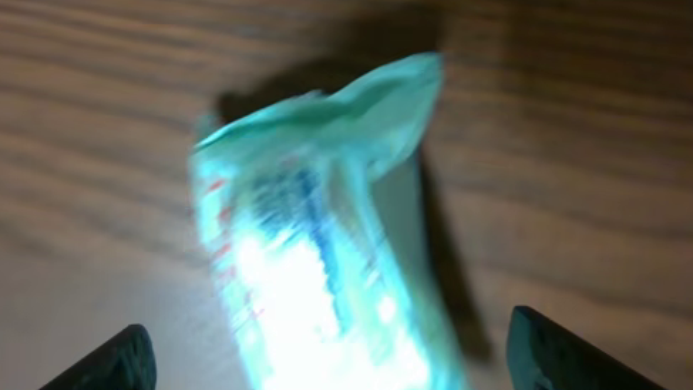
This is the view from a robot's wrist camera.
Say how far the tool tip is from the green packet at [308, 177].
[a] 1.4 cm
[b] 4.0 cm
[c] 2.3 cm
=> [b] 4.0 cm
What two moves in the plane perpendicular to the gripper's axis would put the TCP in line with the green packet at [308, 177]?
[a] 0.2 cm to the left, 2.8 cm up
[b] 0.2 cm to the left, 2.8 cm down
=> [a] 0.2 cm to the left, 2.8 cm up
